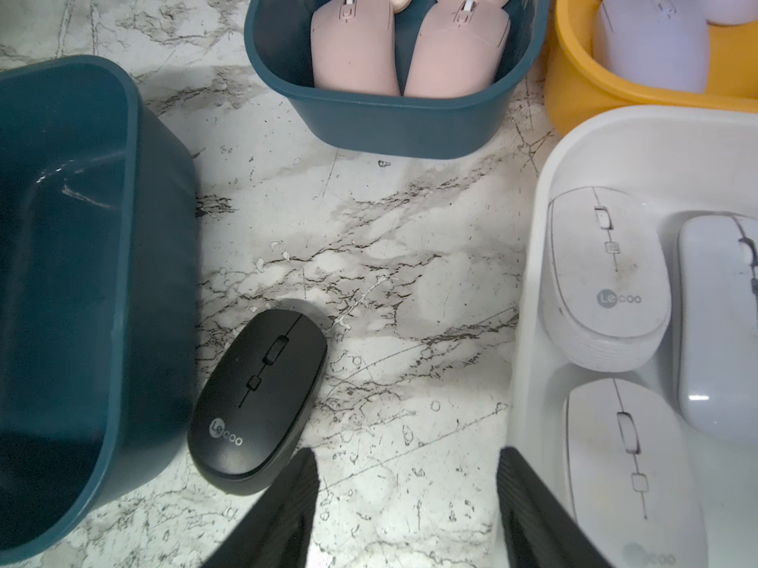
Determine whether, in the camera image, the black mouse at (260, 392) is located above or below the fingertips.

above

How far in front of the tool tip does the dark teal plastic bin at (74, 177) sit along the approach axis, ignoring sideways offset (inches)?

8.0 inches

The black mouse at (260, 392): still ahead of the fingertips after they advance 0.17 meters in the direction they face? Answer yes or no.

no

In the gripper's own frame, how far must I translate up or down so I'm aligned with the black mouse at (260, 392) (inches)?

down by 1.6 inches

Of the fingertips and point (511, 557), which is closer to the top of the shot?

the fingertips

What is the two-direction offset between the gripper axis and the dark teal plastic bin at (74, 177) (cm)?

left by 26.9 centimeters and up by 4.4 centimeters

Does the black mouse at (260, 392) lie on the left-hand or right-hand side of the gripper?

left

